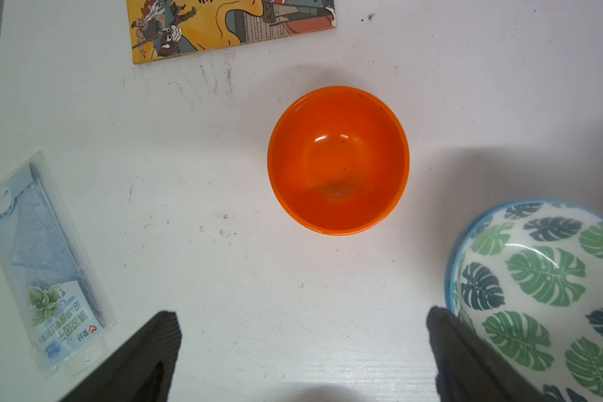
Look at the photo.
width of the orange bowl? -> 4.3 inches
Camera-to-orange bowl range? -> 10.5 inches
